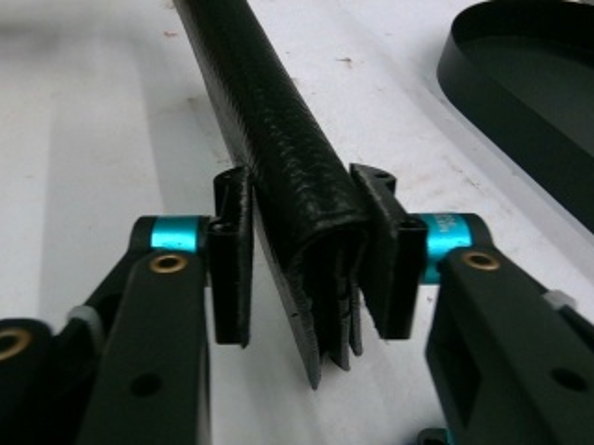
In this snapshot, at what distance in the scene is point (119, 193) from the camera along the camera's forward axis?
19.2 centimetres

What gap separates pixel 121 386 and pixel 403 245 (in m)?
0.059

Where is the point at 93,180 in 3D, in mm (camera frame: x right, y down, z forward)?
(-103, -21, 197)

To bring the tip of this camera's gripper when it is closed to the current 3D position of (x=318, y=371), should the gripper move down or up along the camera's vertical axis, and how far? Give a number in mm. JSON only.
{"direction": "down", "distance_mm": 42}

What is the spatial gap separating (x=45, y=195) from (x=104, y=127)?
0.057m

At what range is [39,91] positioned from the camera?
242 millimetres

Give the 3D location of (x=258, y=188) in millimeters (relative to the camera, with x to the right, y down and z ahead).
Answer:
(-11, -10, 112)

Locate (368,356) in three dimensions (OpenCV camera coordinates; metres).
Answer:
(0.026, 0.050, 0.152)

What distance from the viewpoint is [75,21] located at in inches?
12.05

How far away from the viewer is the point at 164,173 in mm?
205

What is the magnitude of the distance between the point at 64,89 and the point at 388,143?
205mm

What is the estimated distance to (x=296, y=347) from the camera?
0.495 ft

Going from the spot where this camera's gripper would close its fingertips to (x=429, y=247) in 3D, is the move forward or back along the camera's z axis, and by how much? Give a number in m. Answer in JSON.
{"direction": "back", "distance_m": 0.026}

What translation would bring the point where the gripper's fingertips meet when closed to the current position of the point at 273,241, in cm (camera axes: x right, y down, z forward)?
(-0.7, -0.1, -1.1)

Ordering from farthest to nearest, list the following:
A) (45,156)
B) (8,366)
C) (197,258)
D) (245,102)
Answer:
(45,156), (245,102), (197,258), (8,366)

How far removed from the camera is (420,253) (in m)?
0.086

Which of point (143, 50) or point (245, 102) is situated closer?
point (245, 102)

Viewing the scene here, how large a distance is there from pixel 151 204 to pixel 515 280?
0.161 m

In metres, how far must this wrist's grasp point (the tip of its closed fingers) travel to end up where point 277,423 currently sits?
0.064

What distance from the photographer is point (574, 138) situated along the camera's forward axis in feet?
0.830

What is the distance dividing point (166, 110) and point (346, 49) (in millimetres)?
147

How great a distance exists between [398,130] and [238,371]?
0.168 metres

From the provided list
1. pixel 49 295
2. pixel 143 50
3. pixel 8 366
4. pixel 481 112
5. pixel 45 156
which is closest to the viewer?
pixel 8 366

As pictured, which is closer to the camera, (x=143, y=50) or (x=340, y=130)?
(x=340, y=130)

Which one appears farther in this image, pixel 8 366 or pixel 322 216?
pixel 322 216

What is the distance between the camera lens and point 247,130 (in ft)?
0.404

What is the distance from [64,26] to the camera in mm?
299
